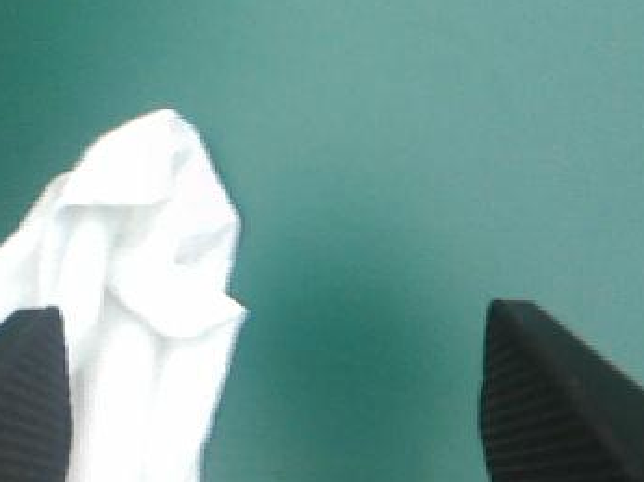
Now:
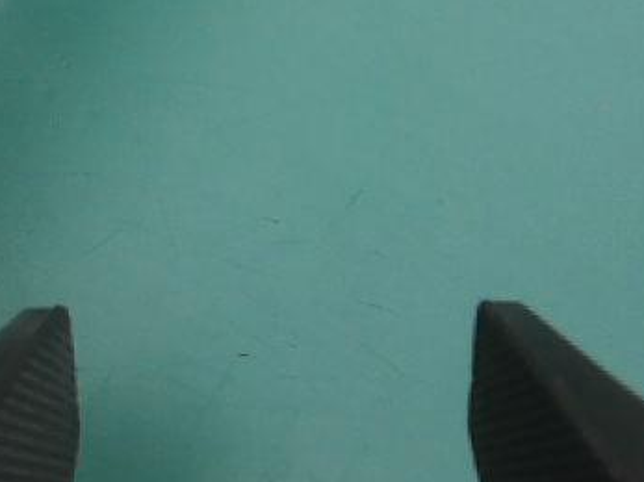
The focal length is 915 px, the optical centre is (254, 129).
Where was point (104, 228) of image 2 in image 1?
out of view
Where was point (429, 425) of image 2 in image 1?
out of view
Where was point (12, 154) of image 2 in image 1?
out of view
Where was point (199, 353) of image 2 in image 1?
out of view
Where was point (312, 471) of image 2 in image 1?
out of view
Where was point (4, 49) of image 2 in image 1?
out of view
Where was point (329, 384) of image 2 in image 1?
out of view
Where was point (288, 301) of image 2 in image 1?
out of view
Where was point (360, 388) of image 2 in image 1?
out of view
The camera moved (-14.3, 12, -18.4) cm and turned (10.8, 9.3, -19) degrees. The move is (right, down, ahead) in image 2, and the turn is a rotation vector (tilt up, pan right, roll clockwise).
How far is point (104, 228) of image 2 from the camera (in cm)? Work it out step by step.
Same point in image 1: out of view, so can't triangulate
Depth by eye ≈ 36.8 cm
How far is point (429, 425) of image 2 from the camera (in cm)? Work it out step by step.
Same point in image 1: out of view, so can't triangulate
Depth by eye ≈ 36.5 cm
